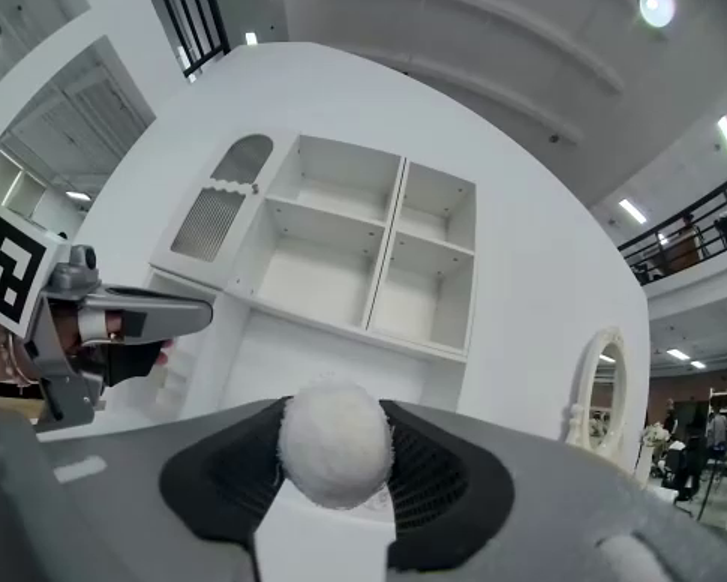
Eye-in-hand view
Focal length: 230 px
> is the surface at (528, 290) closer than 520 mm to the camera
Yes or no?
No.
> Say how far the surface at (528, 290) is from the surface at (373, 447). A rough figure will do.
1090 mm.
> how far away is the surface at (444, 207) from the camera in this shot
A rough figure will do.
890 mm.
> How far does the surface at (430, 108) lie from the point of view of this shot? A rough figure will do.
1175 mm.
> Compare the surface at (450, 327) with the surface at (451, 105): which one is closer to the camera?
The surface at (450, 327).
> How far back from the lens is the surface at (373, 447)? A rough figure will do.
88 mm.
